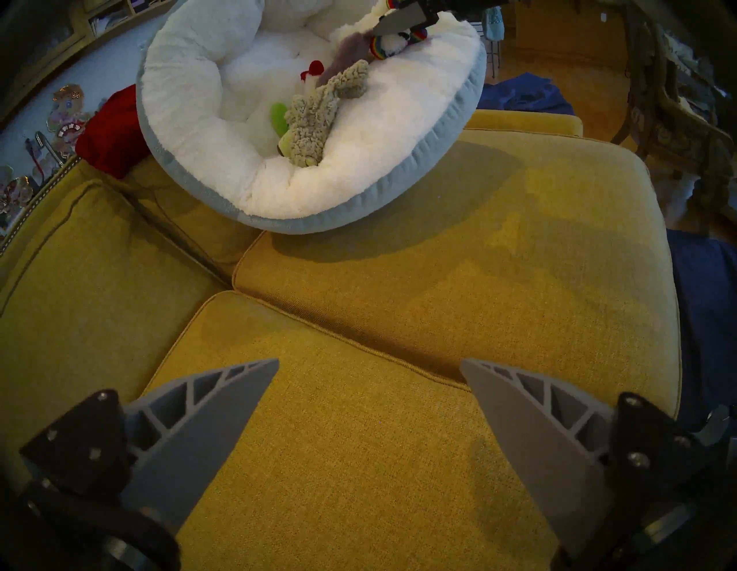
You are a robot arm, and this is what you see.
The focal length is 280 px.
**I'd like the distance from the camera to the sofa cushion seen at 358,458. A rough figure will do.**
The depth is 25 centimetres.

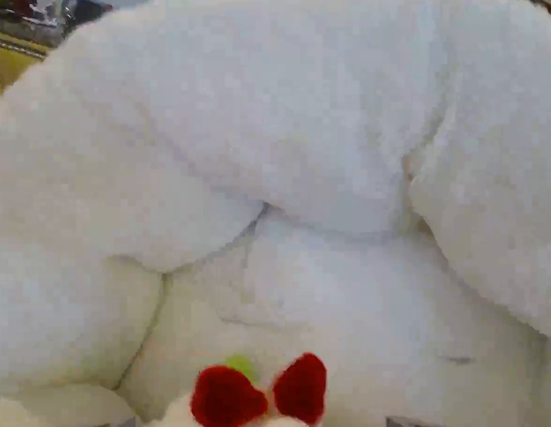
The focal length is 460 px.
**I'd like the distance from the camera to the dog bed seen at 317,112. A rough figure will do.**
The depth is 21 centimetres.

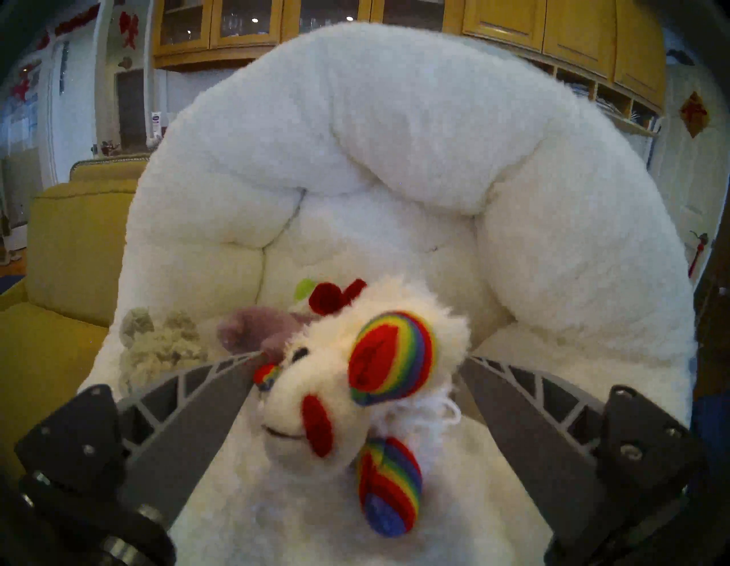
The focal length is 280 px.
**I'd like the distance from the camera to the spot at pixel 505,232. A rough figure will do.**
The depth is 17 centimetres.

